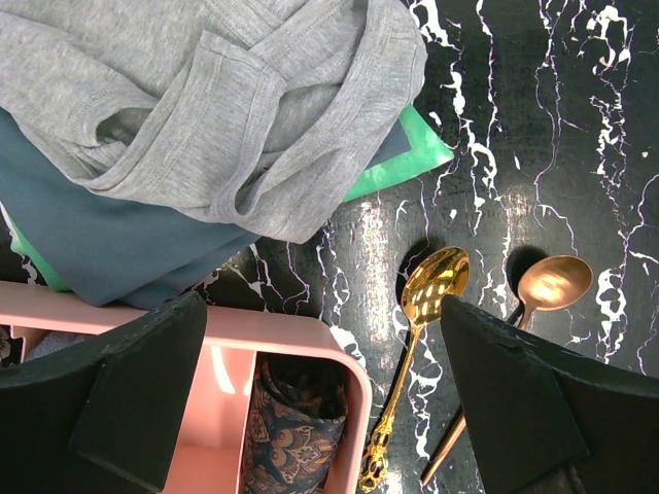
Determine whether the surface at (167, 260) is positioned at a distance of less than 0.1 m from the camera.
no

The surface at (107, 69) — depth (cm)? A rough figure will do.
20 cm.

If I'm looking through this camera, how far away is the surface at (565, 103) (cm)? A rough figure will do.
Approximately 29 cm.

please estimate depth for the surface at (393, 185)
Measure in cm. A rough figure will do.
Around 28 cm.

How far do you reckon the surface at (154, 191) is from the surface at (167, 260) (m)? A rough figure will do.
Around 0.04 m.

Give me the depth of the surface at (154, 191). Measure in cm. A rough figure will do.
Depth: 21 cm.

